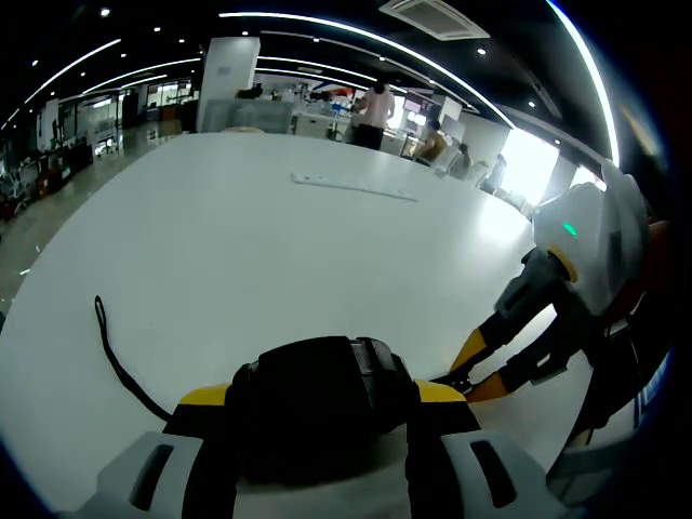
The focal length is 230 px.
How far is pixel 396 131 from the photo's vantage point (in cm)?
389.2

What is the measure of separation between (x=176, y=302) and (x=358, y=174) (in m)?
0.514

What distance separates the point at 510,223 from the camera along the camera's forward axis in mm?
763

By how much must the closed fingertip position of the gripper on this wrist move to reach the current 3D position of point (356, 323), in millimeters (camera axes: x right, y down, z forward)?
(15, -14, 81)

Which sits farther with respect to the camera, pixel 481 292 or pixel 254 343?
pixel 481 292

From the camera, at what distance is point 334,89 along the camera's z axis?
14.291ft

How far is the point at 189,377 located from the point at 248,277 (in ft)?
0.357

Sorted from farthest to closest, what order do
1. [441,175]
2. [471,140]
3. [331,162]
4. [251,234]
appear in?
[471,140]
[441,175]
[331,162]
[251,234]

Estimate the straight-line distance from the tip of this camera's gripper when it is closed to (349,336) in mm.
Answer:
70

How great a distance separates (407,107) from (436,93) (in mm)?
1532

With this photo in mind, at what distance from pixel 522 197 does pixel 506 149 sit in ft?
4.778

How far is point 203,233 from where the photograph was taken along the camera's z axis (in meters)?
0.238

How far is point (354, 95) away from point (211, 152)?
214.36 inches

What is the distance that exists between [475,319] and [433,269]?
0.091m

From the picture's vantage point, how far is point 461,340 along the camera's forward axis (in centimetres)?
20.8

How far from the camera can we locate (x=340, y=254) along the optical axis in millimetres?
267

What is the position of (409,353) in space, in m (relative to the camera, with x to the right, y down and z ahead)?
(0.065, 0.069, 0.184)

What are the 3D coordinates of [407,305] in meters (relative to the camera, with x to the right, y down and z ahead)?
(0.075, 0.033, 0.229)

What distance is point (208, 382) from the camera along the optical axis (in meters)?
0.126

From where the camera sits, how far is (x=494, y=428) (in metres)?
0.132

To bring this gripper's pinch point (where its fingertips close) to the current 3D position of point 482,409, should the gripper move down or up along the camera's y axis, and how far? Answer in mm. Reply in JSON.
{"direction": "down", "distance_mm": 64}

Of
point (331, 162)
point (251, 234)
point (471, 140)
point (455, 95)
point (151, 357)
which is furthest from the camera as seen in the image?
point (471, 140)

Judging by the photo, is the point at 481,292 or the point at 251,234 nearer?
the point at 251,234

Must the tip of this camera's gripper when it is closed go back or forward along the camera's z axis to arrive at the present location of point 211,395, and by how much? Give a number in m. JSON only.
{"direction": "back", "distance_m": 0.035}

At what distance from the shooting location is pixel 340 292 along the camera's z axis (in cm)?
22.1

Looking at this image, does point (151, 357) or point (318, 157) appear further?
point (318, 157)

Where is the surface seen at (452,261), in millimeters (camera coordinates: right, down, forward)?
(186, -19, 328)
